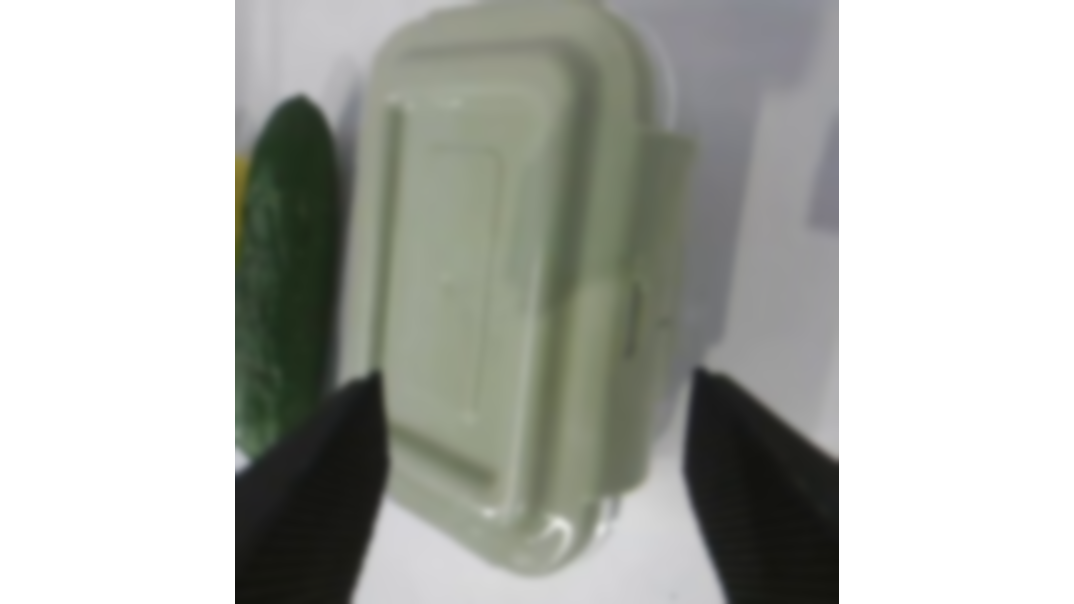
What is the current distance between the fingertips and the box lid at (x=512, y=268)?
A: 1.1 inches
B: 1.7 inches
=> B
